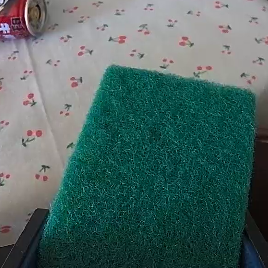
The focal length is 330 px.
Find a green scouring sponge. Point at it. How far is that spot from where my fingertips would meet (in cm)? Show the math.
Where the fingertips would meet: at (143, 209), depth ~ 12.9 cm
Green scouring sponge: at (155, 193), depth ~ 10.4 cm
Ahead = object depth - fingertip depth = 10.4 - 12.9 = -2.5 cm
Right of the fingertips ~ 0.3 cm
Down from the fingertips ~ -1.2 cm
Total distance = sqrt(ahead**2 + right**2 + down**2) = sqrt((-2.5)**2 + 0.3**2 + (-1.2)**2) = 2.8 cm
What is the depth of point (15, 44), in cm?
32.2
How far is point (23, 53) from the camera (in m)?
0.314
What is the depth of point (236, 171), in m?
0.107
